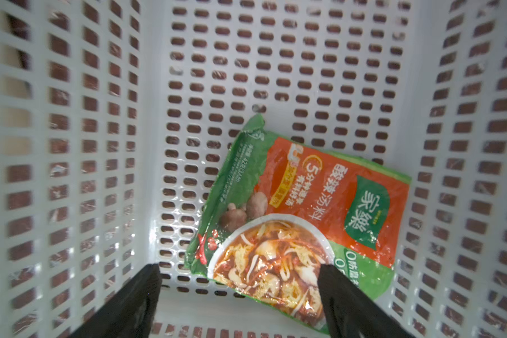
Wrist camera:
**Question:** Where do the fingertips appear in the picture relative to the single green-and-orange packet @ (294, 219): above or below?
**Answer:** The fingertips appear below the single green-and-orange packet @ (294, 219) in the picture.

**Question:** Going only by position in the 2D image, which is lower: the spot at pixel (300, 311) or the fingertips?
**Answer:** In the 2D image, the spot at pixel (300, 311) appears lower than the fingertips.

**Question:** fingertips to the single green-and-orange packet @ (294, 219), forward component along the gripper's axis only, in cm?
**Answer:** 4.8 cm.

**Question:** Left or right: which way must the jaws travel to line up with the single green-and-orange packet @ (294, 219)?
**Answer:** Going by the photo, right.

